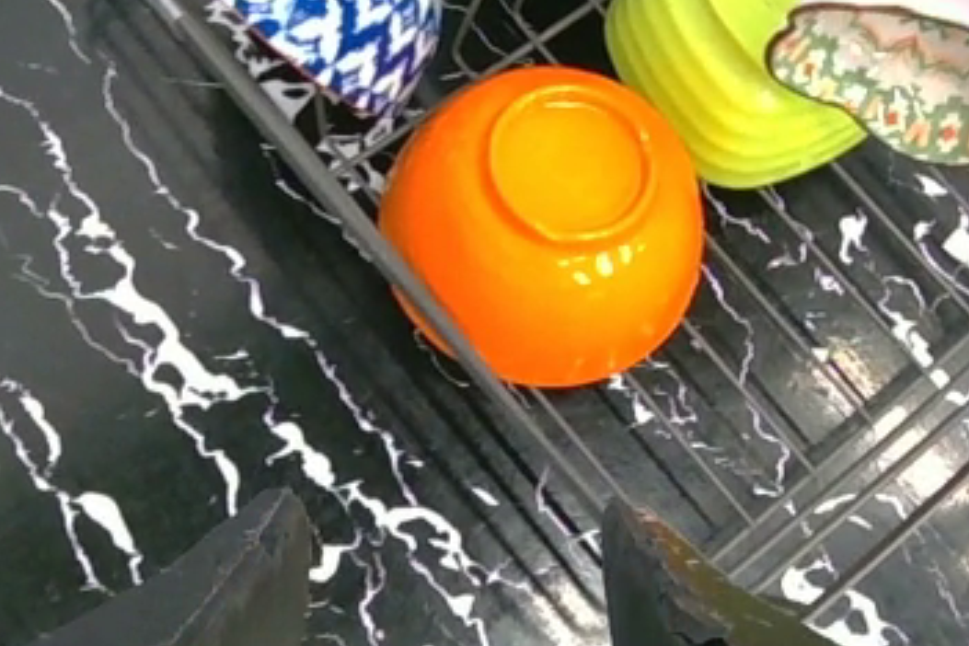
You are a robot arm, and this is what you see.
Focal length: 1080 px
[INFO] the orange bowl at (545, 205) from gripper fingertips (millimeters): 206
